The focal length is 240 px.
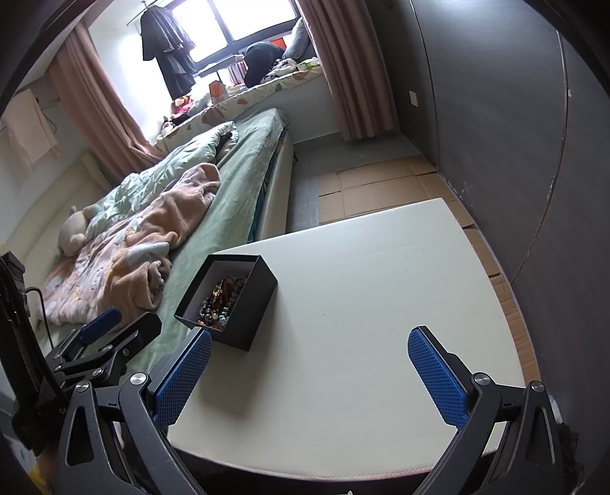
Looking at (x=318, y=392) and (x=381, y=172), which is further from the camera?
(x=381, y=172)

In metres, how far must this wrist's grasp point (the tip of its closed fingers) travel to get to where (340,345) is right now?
0.14

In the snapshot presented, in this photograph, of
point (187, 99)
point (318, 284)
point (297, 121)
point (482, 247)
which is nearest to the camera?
point (318, 284)

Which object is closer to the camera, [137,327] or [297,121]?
[137,327]

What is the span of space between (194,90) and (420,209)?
2684 millimetres

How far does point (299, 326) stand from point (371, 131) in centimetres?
157.5

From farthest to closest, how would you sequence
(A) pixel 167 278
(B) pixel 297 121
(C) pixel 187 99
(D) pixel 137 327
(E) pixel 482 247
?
(C) pixel 187 99, (B) pixel 297 121, (E) pixel 482 247, (A) pixel 167 278, (D) pixel 137 327

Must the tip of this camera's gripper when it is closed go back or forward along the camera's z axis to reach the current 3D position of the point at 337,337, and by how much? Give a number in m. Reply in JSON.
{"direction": "forward", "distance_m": 0.130}

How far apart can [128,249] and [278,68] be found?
67.24 inches

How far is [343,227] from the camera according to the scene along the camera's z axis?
372mm

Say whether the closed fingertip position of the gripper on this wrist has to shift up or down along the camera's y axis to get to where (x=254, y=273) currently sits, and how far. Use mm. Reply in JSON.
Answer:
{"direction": "up", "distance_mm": 23}

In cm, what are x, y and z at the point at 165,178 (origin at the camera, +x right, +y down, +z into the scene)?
(-60.3, -35.4, 80.9)

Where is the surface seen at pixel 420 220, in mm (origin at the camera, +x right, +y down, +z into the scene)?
(168, -63, 322)

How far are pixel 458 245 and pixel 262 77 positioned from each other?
6.322 ft

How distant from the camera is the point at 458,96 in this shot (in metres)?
0.56

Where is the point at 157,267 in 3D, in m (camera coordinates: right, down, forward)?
(-0.316, 0.010, 0.418)

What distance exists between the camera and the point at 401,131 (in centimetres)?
147.6

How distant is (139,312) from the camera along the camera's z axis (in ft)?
1.26

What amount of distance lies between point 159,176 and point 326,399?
3.472 ft

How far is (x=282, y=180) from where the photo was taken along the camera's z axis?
1.09 metres

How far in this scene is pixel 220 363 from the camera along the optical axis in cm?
28.2

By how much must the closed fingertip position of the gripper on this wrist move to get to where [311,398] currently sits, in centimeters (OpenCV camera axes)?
(0.2, 10.9, 9.2)

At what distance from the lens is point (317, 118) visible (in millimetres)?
1499

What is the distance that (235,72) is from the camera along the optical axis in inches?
66.22

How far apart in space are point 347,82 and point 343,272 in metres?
1.45

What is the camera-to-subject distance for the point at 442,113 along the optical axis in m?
0.75

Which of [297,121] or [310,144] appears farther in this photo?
[310,144]
